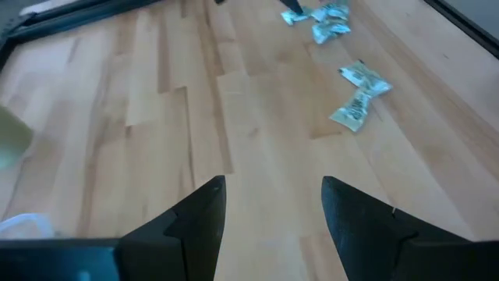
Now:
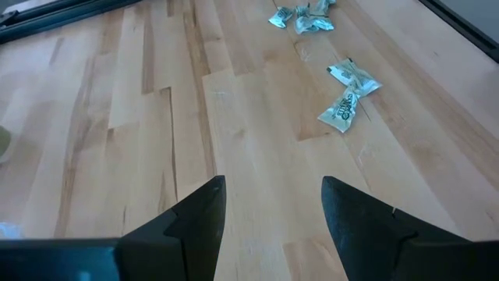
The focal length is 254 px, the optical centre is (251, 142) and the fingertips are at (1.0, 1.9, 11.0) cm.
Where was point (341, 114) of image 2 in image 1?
[353, 114]
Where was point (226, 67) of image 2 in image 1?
[240, 68]
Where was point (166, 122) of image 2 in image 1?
[182, 121]
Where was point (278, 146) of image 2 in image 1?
[292, 144]
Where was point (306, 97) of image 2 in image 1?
[318, 97]
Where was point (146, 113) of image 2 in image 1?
[163, 111]
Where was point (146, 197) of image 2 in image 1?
[165, 191]
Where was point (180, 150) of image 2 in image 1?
[197, 147]
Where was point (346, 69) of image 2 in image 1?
[357, 71]
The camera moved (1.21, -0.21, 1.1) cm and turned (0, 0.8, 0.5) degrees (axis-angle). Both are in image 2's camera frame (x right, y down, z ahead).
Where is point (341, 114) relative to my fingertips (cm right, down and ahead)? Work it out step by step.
Match in image 1: (353, 114)
Lens distortion: small
Corrected for the turn = (353, 114) rotated by (0, -0.8, -0.5) degrees = (349, 113)
Disparity in x = 349 − 341 = 8 px, too small to triangulate
Depth by eye ≈ 26.1 cm
Right of the camera = (x − centre x) × depth / focal length = (341 − 251) × 26.1 / 254 = 9.2 cm
Down from the camera = (y − centre y) × depth / focal length = (114 − 142) × 26.1 / 254 = -2.9 cm
From the fingertips = (right, down, depth) − fingertips = (9.2, -2.9, 26.1) − (1.0, 1.9, 11.0) = (8.2, -4.8, 15.1) cm
Would the fingertips close on that exact spot? no
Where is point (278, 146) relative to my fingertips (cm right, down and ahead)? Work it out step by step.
Match in image 1: (292, 144)
Lens distortion: small
Corrected for the turn = (292, 144) rotated by (0, -0.8, -0.5) degrees = (288, 144)
Disparity in x = 288 − 278 = 10 px
Pixels from centre = 288 − 251 = 37 px
Depth = (focal length × move right − pixels from centre × move ahead) / disparity = (254 × 1.21 − 37 × 1.1) / 10 = (307.34 − 40.7) / 10 = 266.64 / 10 = 26.7 cm
Right of the camera = (x − centre x) × depth / focal length = (278 − 251) × 26.7 / 254 = 2.8 cm
Down from the camera = (y − centre y) × depth / focal length = (146 − 142) × 26.7 / 254 = 0.4 cm
From the fingertips = (right, down, depth) − fingertips = (2.8, 0.4, 26.7) − (1.0, 1.9, 11.0) = (1.8, -1.5, 15.7) cm
Would the fingertips close on that exact spot? no
